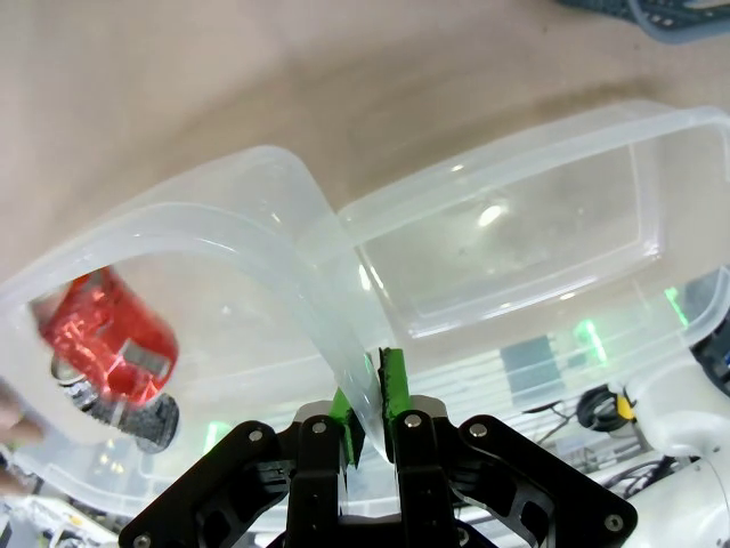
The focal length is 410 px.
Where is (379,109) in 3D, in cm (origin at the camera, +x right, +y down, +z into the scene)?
(1.0, -12.6, 28.2)

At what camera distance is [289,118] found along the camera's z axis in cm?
28.6

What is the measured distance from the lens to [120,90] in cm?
26.5

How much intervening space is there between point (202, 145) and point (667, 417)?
0.552m

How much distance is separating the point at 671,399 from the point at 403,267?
357 millimetres

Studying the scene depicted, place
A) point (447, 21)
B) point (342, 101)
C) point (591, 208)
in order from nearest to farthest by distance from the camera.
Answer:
point (447, 21) → point (342, 101) → point (591, 208)

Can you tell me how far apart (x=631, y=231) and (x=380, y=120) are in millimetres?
253

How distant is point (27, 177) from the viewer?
12.00 inches

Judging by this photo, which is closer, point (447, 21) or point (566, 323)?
point (447, 21)

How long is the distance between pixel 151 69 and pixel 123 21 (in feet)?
0.161

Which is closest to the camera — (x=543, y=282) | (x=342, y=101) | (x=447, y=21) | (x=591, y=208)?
(x=447, y=21)

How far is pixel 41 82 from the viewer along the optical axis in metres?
0.252

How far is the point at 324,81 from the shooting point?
0.884ft

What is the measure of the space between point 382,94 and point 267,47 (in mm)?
90

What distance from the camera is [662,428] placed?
0.376 metres

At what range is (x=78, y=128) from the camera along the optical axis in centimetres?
28.1

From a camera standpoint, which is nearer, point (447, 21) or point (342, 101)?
point (447, 21)

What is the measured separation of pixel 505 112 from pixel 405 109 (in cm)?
7.6

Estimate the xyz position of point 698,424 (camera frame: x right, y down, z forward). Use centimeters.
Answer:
(37.2, 15.7, 33.4)

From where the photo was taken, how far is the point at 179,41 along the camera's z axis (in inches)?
9.72

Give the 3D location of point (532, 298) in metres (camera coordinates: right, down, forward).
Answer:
(0.162, 0.015, 0.381)

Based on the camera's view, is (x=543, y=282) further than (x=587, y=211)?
Yes

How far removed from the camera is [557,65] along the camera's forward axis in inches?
9.94
